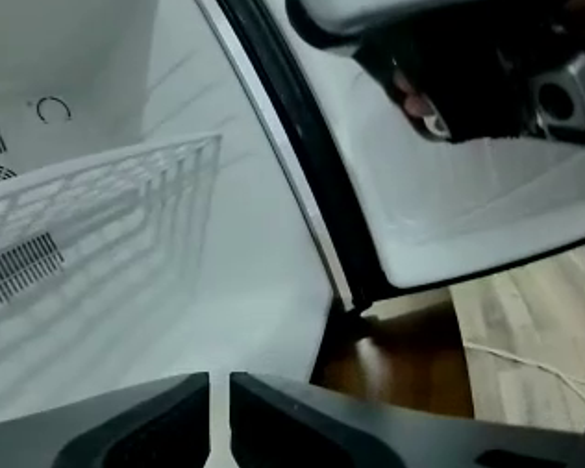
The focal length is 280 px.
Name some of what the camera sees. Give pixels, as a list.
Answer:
- cable (563, 376)
- white wire shelf (0, 243)

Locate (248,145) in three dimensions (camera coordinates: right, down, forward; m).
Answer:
(-0.042, -0.092, 0.279)

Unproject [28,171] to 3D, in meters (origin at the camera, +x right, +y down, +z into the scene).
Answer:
(-0.278, -0.072, 0.212)

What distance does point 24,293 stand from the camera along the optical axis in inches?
7.40

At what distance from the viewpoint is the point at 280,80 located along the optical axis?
24.3cm

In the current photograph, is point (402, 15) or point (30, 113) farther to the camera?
point (30, 113)

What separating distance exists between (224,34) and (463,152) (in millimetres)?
252

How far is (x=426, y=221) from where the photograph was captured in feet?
0.91

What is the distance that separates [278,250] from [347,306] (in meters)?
0.11

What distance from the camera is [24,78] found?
0.20 m

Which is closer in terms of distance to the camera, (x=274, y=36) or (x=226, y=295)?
(x=274, y=36)

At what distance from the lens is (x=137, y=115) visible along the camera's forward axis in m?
0.29

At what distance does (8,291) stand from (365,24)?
12.79 inches

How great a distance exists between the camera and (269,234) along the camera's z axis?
31.5cm

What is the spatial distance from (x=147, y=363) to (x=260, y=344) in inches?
6.00

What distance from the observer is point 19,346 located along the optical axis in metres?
0.17

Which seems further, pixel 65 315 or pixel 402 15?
pixel 65 315

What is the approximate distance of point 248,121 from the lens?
26.9 cm
